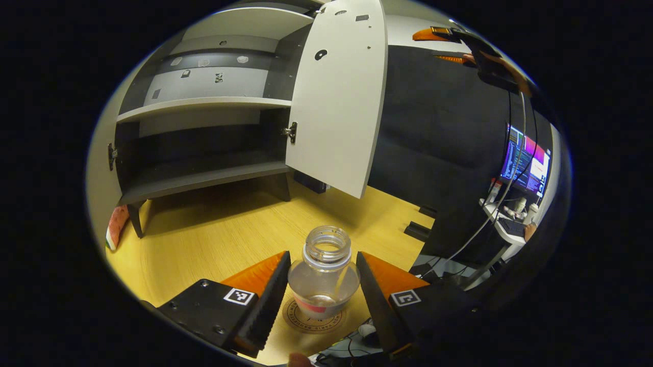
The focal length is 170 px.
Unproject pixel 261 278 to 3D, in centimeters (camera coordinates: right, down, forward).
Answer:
(-4.5, 7.3, 9.0)

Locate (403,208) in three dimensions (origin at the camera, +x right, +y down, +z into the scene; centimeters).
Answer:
(26.3, 8.5, 50.7)

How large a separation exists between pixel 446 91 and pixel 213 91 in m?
1.26

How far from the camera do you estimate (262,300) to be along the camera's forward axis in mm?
65

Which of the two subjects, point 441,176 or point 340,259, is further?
point 441,176

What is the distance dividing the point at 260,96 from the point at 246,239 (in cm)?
57.1

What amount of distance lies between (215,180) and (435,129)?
108.1 cm

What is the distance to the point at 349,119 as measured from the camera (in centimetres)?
25.4

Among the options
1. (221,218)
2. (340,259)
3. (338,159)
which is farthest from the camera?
(221,218)

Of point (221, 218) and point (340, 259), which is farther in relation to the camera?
point (221, 218)

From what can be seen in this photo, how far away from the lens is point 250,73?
42.3 cm

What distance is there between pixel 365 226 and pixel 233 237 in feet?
1.05

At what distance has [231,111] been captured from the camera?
41.4 centimetres

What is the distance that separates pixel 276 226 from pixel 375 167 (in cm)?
75.2

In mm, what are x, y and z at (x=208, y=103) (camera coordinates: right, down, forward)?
(-231, -185, 220)

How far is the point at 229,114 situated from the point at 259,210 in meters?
0.36

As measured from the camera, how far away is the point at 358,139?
9.99 inches

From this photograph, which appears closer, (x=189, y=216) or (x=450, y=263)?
(x=189, y=216)

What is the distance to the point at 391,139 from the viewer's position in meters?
0.83

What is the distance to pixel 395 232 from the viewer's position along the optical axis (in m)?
0.39

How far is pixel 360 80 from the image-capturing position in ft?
0.72

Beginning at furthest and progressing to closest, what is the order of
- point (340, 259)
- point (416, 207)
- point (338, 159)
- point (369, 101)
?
point (416, 207), point (338, 159), point (369, 101), point (340, 259)

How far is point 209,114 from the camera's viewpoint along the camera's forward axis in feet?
1.21
